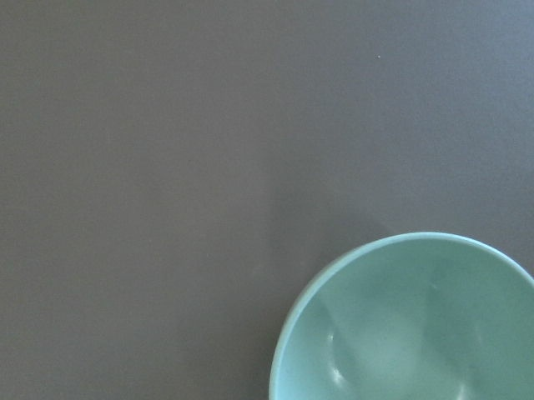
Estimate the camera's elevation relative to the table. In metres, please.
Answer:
0.22 m
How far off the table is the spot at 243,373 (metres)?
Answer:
0.00 m
